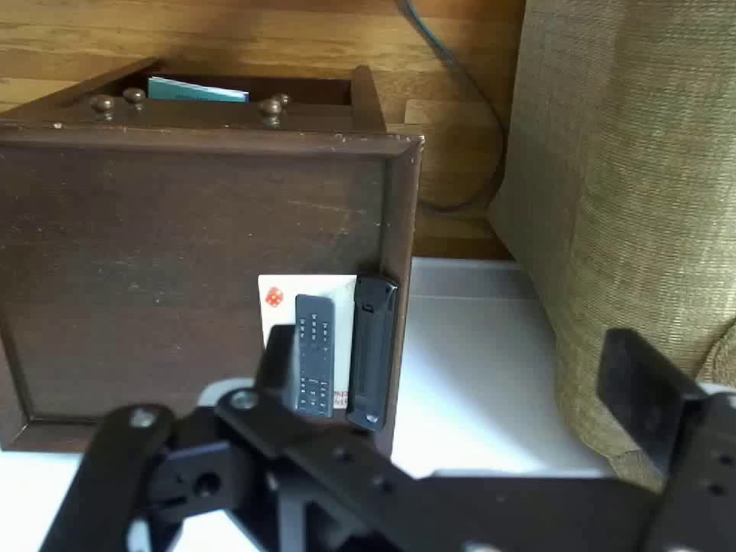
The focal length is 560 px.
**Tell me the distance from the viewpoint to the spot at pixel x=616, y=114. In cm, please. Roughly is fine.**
61

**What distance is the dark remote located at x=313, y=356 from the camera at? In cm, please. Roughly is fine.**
64

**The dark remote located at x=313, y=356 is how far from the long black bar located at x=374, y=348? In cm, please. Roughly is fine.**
7

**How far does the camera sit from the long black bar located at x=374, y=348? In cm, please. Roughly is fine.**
63

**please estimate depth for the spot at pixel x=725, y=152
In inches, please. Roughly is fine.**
21

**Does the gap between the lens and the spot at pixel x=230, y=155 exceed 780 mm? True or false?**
false

